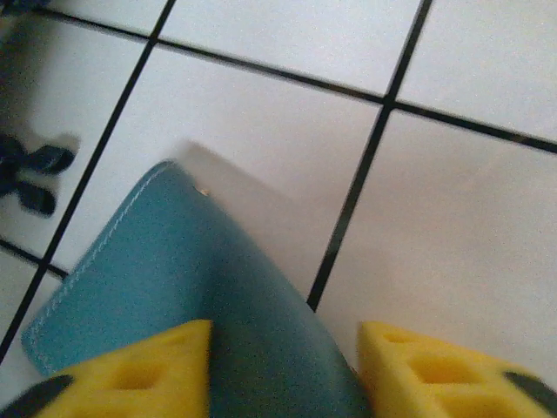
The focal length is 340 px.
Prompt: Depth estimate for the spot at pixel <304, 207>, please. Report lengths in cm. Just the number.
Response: 11.7

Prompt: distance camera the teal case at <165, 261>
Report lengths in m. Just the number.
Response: 0.113

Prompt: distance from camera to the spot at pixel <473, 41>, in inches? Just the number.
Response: 4.6

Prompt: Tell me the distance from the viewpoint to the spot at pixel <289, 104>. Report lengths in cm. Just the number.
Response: 12.5

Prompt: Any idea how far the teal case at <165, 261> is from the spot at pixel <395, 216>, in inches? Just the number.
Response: 3.0

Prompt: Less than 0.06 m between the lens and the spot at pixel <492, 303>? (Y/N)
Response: N

